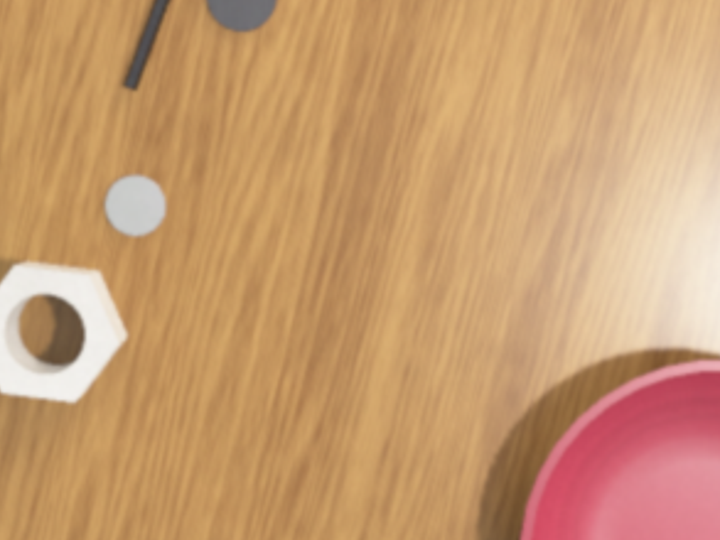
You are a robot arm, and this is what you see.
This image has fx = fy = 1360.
Q: Guess how far the nut at <15, 354> is from the lens. Report lengths in centimeters.
A: 40.8 cm
Q: Camera-to-coin at <136, 204> range, in centimeters?
A: 41.9 cm
Q: Tell me the distance from the viewpoint to the surface at <647, 192>. Report lengths in centimeters.
A: 42.8 cm
